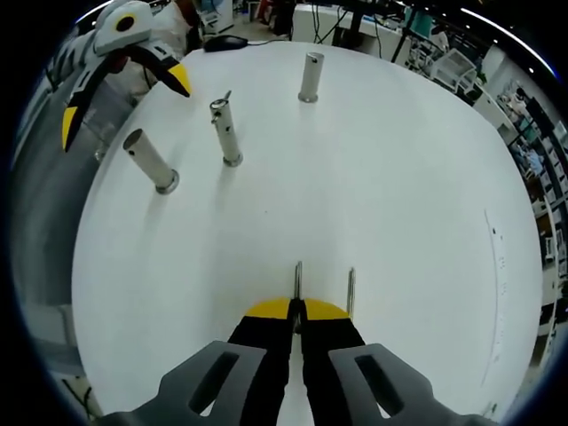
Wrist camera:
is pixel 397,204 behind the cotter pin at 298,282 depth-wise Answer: Yes.
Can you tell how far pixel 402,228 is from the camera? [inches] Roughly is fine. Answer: It's roughly 6 in from the lens.
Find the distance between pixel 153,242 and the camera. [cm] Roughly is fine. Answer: Approximately 13 cm.
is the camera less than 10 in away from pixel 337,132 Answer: Yes.
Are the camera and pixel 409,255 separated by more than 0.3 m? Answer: No.
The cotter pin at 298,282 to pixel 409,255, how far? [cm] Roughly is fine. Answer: They're about 10 cm apart.
